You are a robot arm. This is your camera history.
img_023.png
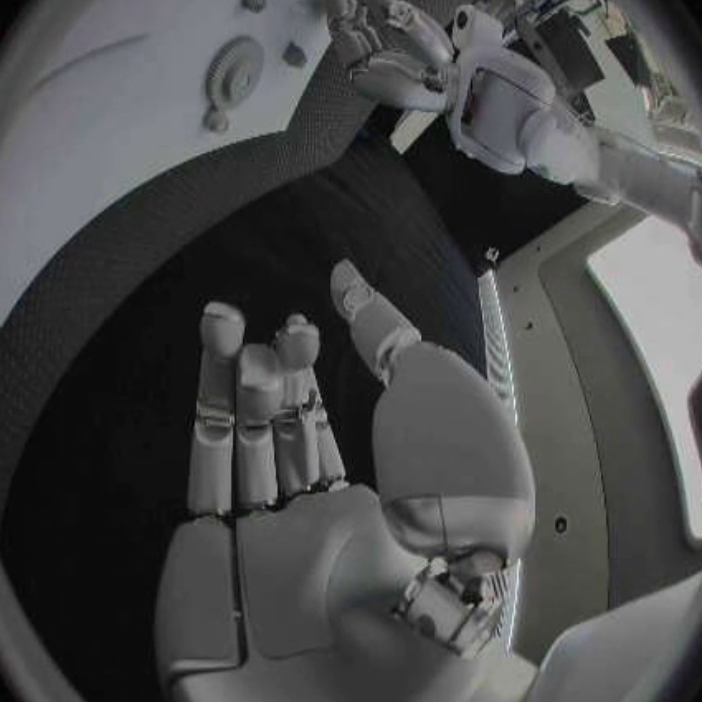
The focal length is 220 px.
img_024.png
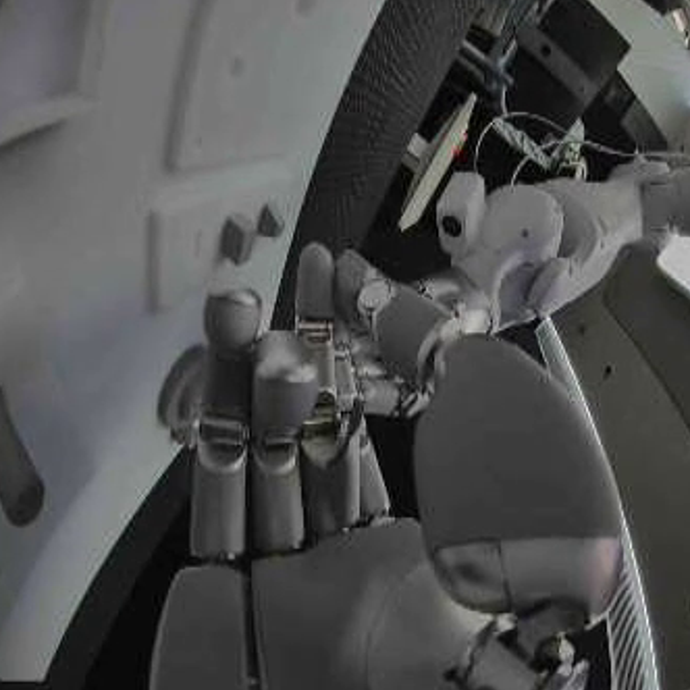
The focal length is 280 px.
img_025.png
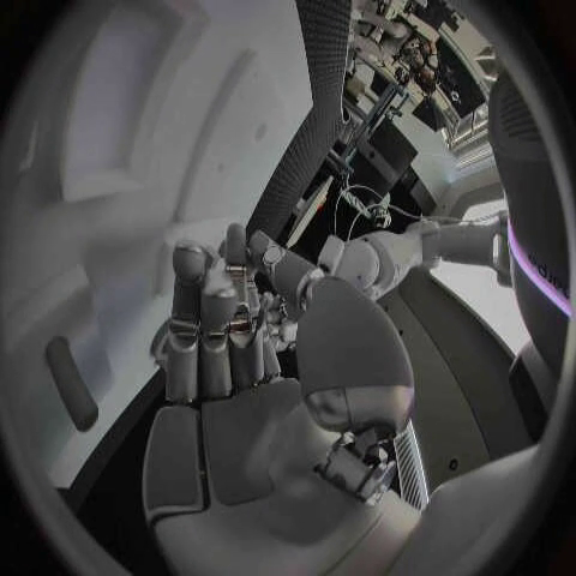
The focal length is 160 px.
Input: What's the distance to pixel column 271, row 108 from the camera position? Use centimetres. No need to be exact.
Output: Roughly 11cm from the viewpoint.
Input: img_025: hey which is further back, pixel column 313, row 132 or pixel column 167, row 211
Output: pixel column 313, row 132
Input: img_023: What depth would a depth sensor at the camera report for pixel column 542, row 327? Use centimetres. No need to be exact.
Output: Close to 173cm.
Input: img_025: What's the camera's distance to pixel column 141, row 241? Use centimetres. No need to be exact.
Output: 8cm from the camera.
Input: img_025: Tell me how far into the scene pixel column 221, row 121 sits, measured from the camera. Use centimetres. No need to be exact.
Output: It's about 8cm away.
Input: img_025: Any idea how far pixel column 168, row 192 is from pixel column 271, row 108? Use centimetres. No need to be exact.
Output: About 11cm, straight-line.
